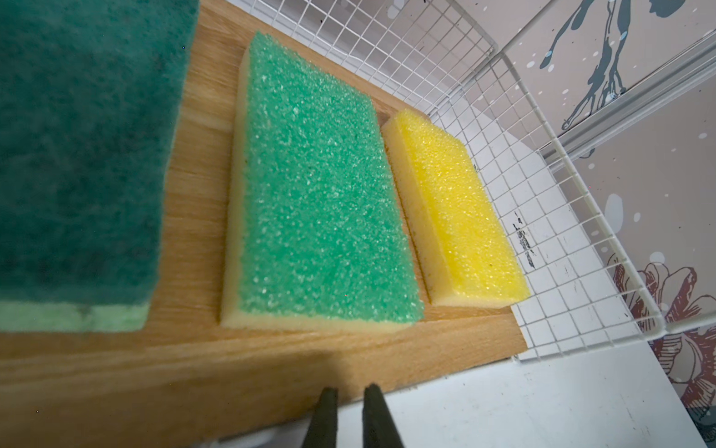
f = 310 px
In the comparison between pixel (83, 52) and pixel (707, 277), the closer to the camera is pixel (83, 52).
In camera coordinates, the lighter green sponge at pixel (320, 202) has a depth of 10.7 centimetres.
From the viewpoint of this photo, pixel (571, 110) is 56.7 centimetres away.
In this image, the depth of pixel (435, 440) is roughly 13.6 centimetres.
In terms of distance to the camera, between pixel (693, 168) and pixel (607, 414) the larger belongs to pixel (693, 168).
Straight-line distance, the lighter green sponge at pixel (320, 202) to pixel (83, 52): 7.4 centimetres.
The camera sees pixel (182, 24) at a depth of 10.5 centimetres.
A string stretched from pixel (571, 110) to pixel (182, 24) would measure 65.6 centimetres.
